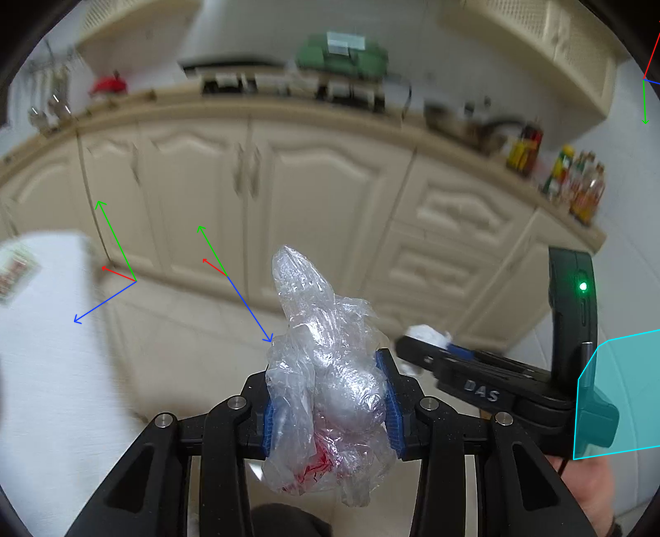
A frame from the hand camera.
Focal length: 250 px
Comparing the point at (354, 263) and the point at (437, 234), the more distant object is the point at (354, 263).
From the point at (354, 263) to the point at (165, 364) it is 75 centimetres.
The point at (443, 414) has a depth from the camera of 7 centimetres.
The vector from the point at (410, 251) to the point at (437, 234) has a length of 9 centimetres.
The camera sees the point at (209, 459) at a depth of 5 centimetres.
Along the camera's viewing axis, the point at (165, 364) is 76 centimetres out.
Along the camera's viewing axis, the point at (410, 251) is 69 centimetres out.
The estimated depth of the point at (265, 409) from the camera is 8 centimetres.
